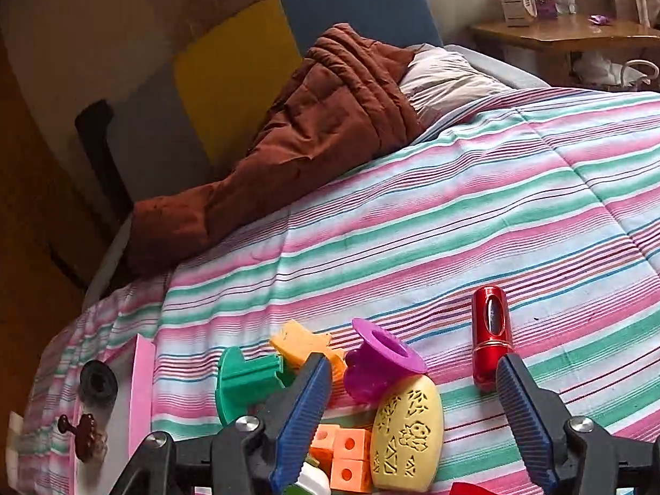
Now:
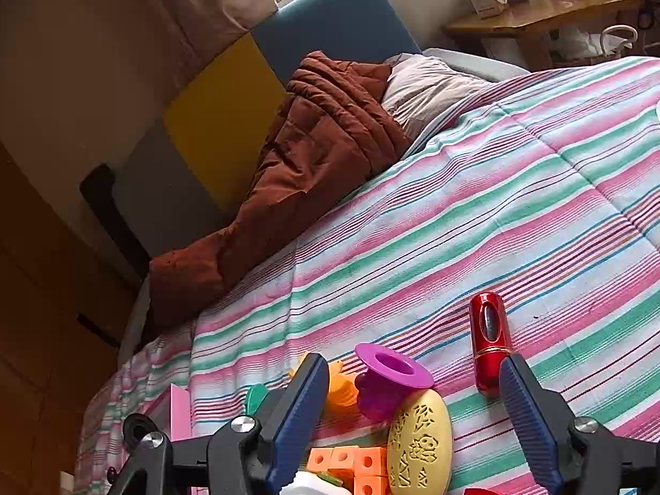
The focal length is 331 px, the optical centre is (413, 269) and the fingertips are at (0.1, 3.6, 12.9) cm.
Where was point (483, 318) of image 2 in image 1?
[487, 311]
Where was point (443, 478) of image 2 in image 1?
[431, 469]
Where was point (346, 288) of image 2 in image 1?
[340, 261]
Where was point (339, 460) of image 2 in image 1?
[317, 438]
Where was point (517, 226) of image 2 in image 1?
[525, 228]
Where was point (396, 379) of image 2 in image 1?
[395, 360]
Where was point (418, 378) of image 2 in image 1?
[413, 363]
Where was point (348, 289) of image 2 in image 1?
[341, 262]
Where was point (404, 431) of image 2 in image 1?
[395, 416]
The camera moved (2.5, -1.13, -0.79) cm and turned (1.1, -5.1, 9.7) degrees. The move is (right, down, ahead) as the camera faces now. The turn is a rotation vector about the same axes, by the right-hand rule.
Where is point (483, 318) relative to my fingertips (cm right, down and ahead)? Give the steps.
Match in image 1: (487, 311)
Lens distortion: small
Corrected for the turn = (487, 311) rotated by (-1.1, 5.1, -9.7) degrees = (526, 303)
Parallax in x = 526 - 483 = 43 px
Pixels from centre = 526 - 413 = 113 px
Depth = (focal length * move right - pixels from centre * move ahead) / parallax = (331 * 2.5 - 113 * (-0.79)) / 43 = (827.5 - (-89.27)) / 43 = 916.77 / 43 = 21.3 cm
Right of the camera = (x - centre x) * depth / focal length = (483 - 413) * 21.3 / 331 = 4.5 cm
Down from the camera = (y - centre y) * depth / focal length = (318 - 269) * 21.3 / 331 = 3.2 cm
From the fingertips = (right, down, depth) - fingertips = (4.5, 3.2, 21.3) - (0.1, 3.6, 12.9) = (4.4, -0.4, 8.4) cm
Would the fingertips close on that exact spot? no
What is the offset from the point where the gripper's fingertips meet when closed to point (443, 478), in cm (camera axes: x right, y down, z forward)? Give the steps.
Match in image 1: (431, 469)
Lens distortion: noticeable, but triangulation still works here
Corrected for the turn = (431, 469) rotated by (-1.1, 5.1, -9.7) degrees = (496, 472)
Parallax in x = 496 - 443 = 53 px
Pixels from centre = 496 - 413 = 83 px
Depth = (focal length * move right - pixels from centre * move ahead) / parallax = (331 * 2.5 - 83 * (-0.79)) / 53 = (827.5 - (-65.57)) / 53 = 893.07 / 53 = 16.9 cm
Right of the camera ~ 1.8 cm
Down from the camera ~ 12.5 cm
From the fingertips = (right, down, depth) - fingertips = (1.8, 12.5, 16.9) - (0.1, 3.6, 12.9) = (1.7, 8.9, 4.0) cm
Would the fingertips close on that exact spot? no
